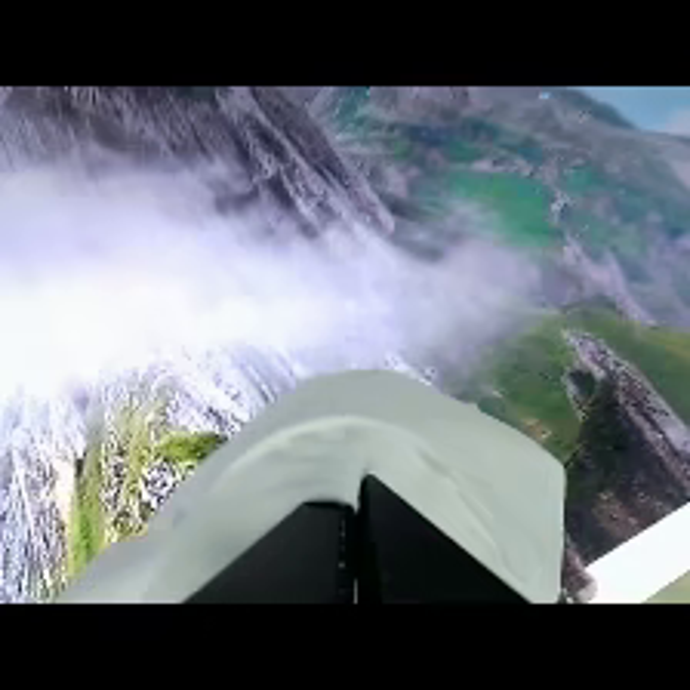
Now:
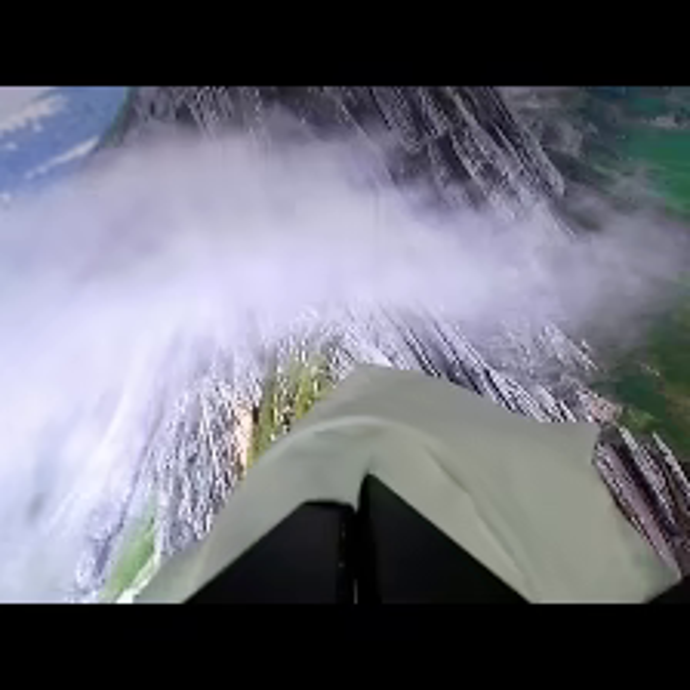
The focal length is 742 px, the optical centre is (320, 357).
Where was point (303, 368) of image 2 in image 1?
[136, 414]
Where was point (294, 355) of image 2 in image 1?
[123, 401]
